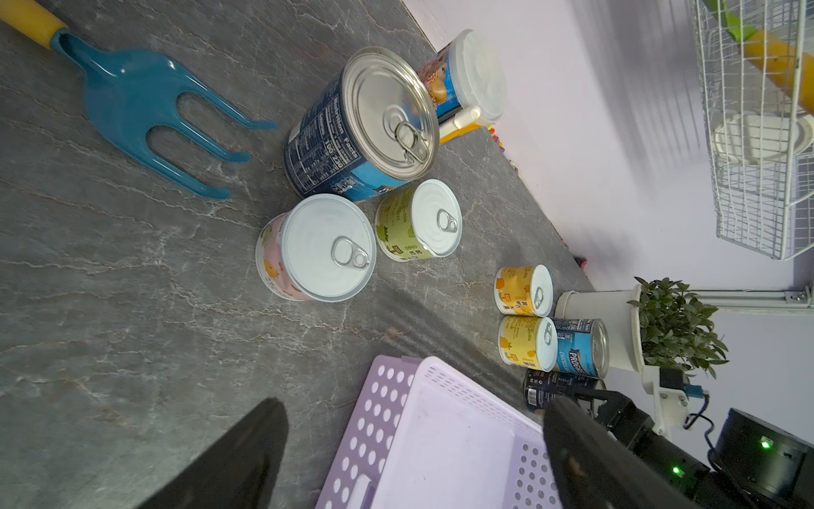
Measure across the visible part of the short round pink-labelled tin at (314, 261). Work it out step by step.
True size ≈ 7.0 cm
Edges: (313, 299), (318, 194)
Size in the image = √((318 − 313)² + (299 − 194)²) = 105 px
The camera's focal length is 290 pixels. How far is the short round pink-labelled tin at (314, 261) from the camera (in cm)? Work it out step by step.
Distance = focal length × true size / size in the image = 290 × 7.0 / 105 = 19.3 cm
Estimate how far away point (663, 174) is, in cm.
50.3
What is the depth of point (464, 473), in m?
0.371
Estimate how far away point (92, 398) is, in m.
0.167
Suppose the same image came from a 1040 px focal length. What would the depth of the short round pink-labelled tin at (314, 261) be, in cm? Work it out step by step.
Distance = focal length × true size / size in the image = 1040 × 7.0 / 105 = 69.3 cm
